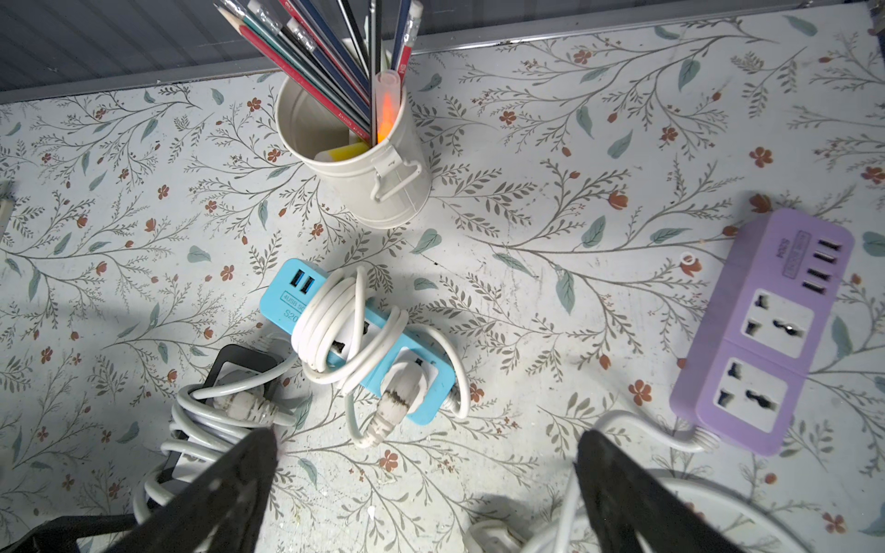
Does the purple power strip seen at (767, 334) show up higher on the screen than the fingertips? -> yes
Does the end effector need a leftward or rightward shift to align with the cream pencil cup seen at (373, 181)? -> left
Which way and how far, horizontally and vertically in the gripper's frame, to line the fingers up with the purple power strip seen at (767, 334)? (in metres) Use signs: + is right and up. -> [0.229, -0.042]
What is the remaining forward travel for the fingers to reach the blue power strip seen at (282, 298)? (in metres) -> 0.140
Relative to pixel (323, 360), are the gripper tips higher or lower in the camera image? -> lower
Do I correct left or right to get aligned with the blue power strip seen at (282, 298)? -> left
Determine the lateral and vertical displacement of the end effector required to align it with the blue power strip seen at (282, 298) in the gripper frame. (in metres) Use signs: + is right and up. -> [-0.114, -0.035]
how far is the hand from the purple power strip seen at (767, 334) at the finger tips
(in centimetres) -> 25.8
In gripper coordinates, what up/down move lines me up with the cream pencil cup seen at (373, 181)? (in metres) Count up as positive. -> 0.043
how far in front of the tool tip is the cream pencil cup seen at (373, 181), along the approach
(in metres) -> 0.159
